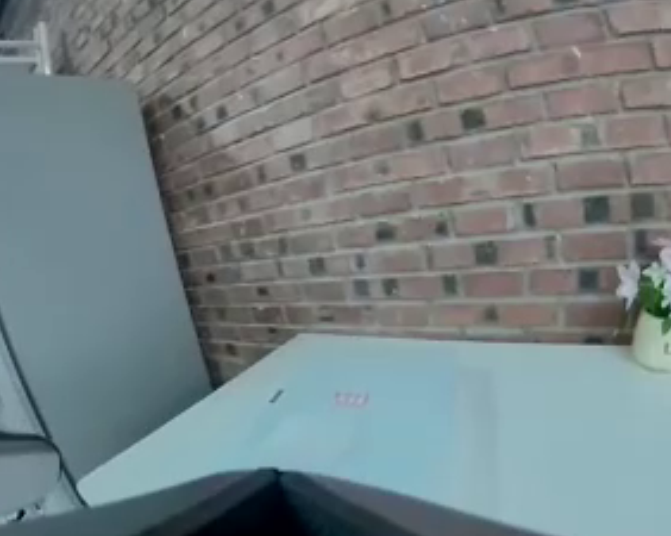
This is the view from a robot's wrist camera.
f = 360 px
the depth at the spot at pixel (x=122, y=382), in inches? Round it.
about 29 in
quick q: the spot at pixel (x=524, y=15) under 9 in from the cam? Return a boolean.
false
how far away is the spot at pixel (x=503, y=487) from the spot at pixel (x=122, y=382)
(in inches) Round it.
about 32 in
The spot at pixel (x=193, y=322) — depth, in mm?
about 1070 mm
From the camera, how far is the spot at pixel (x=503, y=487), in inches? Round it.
about 13 in
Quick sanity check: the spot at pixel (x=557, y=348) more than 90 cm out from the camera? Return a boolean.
false
